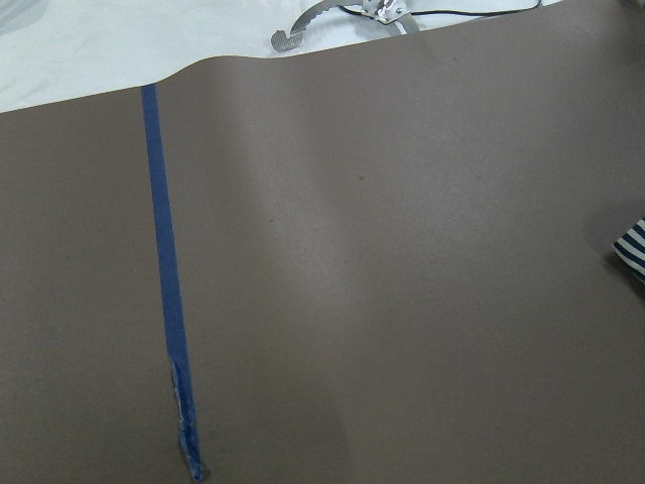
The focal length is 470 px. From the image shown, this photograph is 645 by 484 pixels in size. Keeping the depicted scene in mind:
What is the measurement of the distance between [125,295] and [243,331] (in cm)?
6.8

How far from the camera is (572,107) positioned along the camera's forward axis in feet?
1.023

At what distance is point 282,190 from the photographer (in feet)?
0.932

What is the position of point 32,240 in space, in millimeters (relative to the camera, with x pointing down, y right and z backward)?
(-2, -168, -271)

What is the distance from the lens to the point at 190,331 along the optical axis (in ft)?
0.799

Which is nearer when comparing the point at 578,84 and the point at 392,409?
the point at 392,409

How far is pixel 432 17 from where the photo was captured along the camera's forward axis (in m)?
0.510

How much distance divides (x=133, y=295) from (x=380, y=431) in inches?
5.75

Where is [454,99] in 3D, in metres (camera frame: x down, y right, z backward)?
(-0.098, 0.088, -0.316)

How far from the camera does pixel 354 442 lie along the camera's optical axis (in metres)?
0.217

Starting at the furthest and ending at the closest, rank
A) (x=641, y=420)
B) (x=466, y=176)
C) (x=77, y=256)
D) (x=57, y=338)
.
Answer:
1. (x=466, y=176)
2. (x=77, y=256)
3. (x=57, y=338)
4. (x=641, y=420)

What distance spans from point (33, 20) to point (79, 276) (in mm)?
405

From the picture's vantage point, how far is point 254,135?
0.999ft

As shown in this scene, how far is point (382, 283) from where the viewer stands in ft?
0.834

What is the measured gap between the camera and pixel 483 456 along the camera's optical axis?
0.699 feet

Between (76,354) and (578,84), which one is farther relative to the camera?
(578,84)

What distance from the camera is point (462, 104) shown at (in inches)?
12.37

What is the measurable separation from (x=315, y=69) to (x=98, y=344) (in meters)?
0.226

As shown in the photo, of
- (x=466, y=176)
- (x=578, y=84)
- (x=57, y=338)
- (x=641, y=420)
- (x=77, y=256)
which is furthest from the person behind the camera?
(x=578, y=84)

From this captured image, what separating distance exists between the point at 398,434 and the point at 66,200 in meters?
0.232

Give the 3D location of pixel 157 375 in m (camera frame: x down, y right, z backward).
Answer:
(0.065, -0.082, -0.233)

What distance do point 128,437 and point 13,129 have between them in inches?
8.75

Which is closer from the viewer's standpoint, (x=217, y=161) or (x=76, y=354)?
(x=76, y=354)
